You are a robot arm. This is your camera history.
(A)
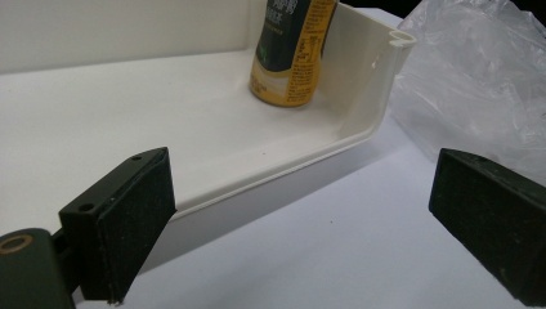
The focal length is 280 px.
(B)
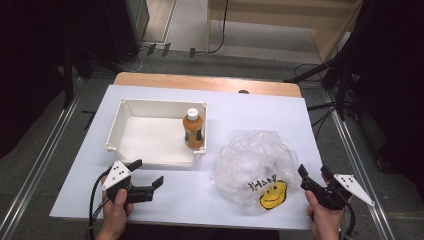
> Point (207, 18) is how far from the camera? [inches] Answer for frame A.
11.1 inches
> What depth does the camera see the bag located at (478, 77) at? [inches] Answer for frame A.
9.0 inches
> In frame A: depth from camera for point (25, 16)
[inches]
8.0 inches
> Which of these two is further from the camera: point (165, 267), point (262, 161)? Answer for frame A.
point (262, 161)
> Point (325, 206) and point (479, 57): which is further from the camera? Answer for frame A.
point (479, 57)
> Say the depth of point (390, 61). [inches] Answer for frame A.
7.1 inches
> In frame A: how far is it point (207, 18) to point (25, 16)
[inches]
5.7 inches
